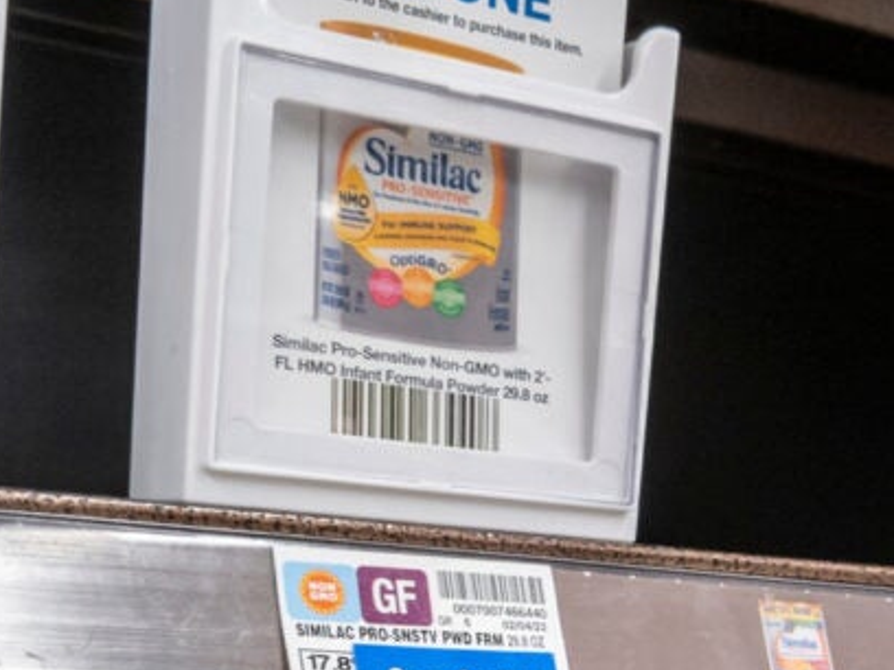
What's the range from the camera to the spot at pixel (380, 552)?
63.1cm.
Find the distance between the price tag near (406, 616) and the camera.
62.9cm.
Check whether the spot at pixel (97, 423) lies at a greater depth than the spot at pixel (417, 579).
Yes.
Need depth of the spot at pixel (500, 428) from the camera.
66.8cm.
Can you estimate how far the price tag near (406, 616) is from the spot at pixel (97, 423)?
36.3cm.
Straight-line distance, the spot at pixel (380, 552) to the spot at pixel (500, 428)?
5.6cm.
